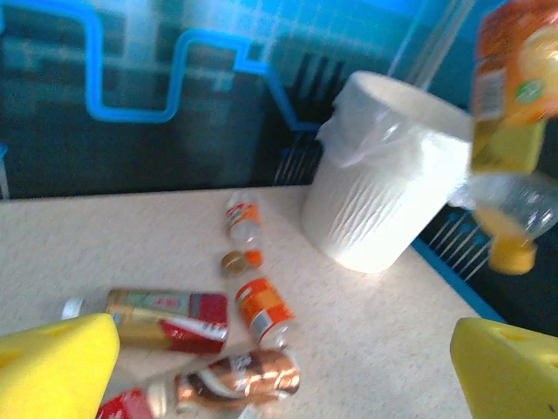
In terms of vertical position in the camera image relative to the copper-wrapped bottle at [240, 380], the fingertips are further up.
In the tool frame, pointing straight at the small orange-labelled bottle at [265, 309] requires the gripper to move down.
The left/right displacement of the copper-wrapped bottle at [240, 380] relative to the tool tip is 5 cm to the left.
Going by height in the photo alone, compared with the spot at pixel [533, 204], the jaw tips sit lower.
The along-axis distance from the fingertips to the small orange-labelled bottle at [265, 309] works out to 26 cm.
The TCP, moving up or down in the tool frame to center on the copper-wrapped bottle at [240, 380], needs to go 25 cm down.
